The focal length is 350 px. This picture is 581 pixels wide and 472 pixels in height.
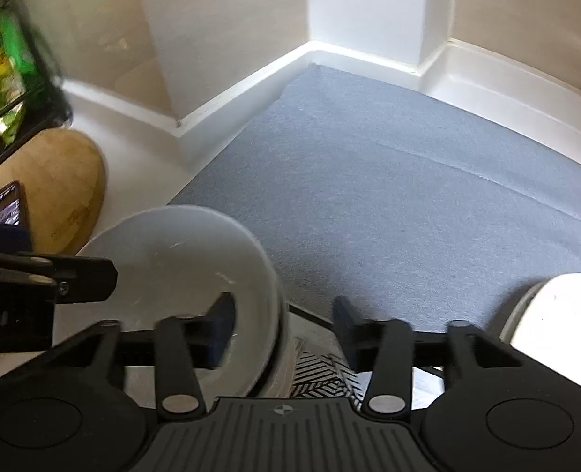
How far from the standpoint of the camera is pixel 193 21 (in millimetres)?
263

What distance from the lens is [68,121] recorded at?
1.413 ft

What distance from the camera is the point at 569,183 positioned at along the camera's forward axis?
0.256 m

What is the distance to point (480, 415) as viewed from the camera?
50mm

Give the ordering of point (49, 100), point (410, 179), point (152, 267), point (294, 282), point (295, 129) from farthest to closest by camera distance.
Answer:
point (49, 100)
point (295, 129)
point (410, 179)
point (294, 282)
point (152, 267)

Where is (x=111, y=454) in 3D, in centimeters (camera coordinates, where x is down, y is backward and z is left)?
(3.4, -4.1, 2.8)

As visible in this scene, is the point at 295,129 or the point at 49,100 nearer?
the point at 295,129

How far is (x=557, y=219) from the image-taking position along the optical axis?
0.775 ft

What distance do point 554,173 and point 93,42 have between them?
1.648 feet

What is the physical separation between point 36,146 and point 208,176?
29.5cm

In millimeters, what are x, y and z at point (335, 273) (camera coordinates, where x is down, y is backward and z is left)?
(26, -238, -31)

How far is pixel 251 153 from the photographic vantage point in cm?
32.0

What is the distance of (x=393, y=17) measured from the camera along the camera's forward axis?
0.307 m

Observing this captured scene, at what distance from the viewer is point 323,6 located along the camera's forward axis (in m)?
0.347

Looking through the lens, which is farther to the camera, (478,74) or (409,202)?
(478,74)

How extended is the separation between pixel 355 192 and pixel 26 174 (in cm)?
39.1

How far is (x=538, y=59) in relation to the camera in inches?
12.70

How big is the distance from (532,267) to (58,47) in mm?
591

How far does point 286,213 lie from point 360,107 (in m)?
0.157

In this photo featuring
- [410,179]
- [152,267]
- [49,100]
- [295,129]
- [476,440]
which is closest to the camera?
[476,440]

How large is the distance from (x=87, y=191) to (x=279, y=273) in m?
0.220

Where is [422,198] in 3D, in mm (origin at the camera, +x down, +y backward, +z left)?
(-30, -269, -108)
